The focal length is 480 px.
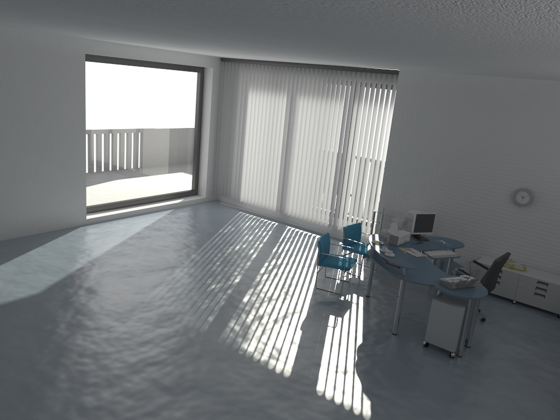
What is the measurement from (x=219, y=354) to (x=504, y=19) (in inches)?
162

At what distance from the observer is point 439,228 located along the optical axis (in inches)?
319

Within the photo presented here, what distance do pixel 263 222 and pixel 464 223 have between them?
393 centimetres

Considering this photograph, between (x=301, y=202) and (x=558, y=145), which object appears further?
(x=301, y=202)

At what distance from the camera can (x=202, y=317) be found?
5848 millimetres

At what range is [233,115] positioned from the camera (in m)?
10.5

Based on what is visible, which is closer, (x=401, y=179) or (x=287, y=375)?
(x=287, y=375)

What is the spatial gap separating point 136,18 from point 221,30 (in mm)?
705

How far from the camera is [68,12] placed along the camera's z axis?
3916 mm

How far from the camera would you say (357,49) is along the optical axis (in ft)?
15.5

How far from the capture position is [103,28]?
5306 millimetres

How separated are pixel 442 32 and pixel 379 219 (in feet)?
18.9

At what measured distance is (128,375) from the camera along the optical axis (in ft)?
15.1

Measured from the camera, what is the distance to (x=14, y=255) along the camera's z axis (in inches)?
280

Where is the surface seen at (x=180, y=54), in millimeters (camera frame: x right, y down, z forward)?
(-1966, -3070, 9604)

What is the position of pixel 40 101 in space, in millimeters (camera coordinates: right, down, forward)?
(-3766, -1696, 7616)

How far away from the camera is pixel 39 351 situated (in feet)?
15.9

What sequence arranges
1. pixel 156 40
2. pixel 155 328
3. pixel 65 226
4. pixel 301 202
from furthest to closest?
pixel 301 202 → pixel 65 226 → pixel 156 40 → pixel 155 328

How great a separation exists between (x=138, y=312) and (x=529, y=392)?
4.39 metres

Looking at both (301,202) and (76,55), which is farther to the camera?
(301,202)

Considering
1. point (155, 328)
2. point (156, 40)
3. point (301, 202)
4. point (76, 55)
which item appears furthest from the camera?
point (301, 202)

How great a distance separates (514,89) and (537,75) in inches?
48.8

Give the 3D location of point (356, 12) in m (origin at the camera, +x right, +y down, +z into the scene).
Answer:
(0.39, -0.99, 2.45)
